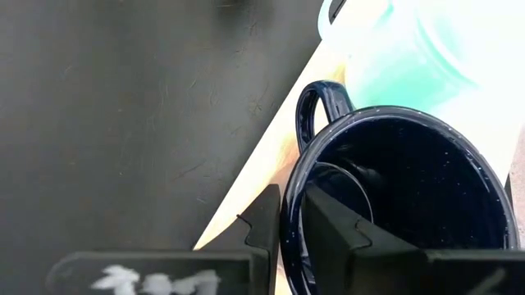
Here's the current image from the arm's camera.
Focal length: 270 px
**Question:** alignment move for the large black handled mug seen at (403, 192), in centimeters? No need to be exact.
**Answer:** Right: 7 centimetres, down: 2 centimetres.

**Question:** I need the approach-axis distance from the fingertips to the large black handled mug seen at (403, 192). Measure in centimeters. No need to be exact.
**Answer:** 4 centimetres.

